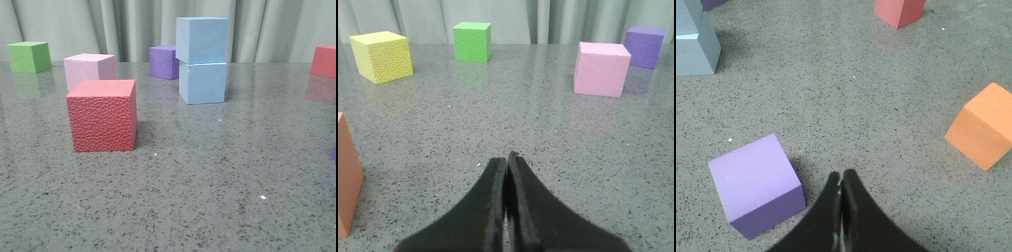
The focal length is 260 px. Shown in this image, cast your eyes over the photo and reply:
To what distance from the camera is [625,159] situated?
0.24m

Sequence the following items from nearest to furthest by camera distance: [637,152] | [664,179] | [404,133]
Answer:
1. [664,179]
2. [637,152]
3. [404,133]

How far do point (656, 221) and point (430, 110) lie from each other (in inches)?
10.06

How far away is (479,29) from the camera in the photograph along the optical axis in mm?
458

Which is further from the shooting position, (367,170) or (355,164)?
(367,170)

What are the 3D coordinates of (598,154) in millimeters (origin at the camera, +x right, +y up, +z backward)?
(88, -38, -247)

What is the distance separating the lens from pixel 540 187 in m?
0.09

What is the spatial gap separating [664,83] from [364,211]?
0.43m

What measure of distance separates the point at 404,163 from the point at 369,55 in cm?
20.7

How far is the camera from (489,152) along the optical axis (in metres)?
0.25

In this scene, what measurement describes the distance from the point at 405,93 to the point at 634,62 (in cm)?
40.2

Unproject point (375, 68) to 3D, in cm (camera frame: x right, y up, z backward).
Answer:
(-18.8, 6.7, -37.4)

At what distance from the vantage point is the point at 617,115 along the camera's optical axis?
1.030 ft

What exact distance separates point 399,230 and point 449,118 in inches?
5.86

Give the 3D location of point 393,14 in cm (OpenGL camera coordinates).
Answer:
(-24.5, 21.6, -56.2)

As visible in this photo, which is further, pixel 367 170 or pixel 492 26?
pixel 492 26

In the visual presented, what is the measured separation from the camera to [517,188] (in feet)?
0.29

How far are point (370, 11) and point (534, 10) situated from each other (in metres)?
0.36

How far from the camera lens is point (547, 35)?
0.63 m

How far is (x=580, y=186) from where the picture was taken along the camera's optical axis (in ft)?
0.69

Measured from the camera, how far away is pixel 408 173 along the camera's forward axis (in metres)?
0.22

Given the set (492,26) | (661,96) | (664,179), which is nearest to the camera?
(664,179)

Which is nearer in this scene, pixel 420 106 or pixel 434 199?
pixel 434 199
